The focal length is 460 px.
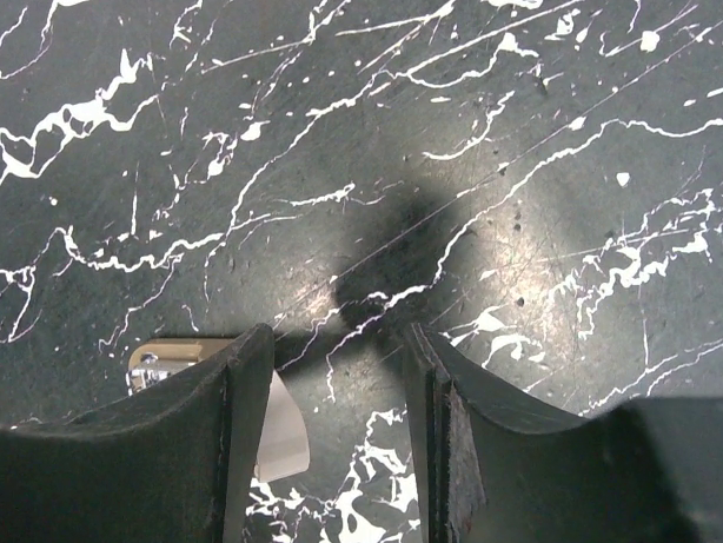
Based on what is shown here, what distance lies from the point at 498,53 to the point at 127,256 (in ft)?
0.585

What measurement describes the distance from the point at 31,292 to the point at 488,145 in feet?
0.721

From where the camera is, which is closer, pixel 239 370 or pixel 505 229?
pixel 239 370

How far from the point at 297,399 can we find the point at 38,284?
0.137 meters

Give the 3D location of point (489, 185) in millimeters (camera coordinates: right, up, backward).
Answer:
(50, 33, -181)

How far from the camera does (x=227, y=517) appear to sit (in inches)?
3.62

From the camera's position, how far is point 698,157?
0.550ft

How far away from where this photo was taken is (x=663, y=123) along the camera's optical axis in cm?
16.8

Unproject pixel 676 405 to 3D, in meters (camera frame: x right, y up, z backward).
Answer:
(0.024, -0.010, -0.034)

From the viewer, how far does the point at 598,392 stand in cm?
18.4

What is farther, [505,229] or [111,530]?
[505,229]

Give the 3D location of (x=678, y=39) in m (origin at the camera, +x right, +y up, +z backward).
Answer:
(0.113, 0.083, -0.164)

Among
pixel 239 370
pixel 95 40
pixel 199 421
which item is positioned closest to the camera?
pixel 199 421

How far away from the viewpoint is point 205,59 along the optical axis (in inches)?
7.60

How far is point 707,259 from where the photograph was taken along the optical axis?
17.1cm

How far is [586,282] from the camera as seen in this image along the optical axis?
0.588ft

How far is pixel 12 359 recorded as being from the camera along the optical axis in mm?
227

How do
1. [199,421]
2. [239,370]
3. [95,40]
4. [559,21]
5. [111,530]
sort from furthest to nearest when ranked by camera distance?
[95,40] → [559,21] → [239,370] → [199,421] → [111,530]

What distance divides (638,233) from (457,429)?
0.137 m

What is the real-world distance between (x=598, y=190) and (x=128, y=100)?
0.197 m

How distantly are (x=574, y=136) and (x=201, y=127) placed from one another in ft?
0.491

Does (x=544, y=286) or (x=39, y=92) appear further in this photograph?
(x=39, y=92)

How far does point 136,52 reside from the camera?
19.7cm
